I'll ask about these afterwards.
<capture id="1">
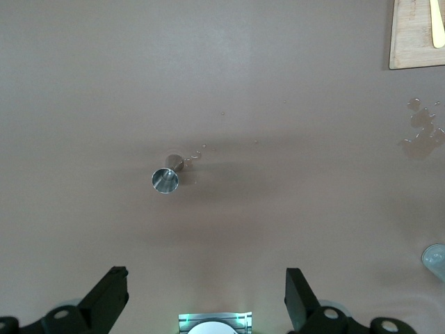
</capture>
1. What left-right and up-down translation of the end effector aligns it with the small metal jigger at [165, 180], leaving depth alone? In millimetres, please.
left by 96 millimeters; up by 17 millimeters
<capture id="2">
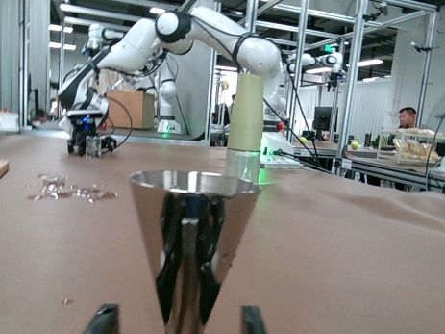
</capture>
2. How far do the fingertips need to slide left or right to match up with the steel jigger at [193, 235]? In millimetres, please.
right by 7 millimeters
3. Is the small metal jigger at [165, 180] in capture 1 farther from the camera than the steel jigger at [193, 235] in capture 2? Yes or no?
yes
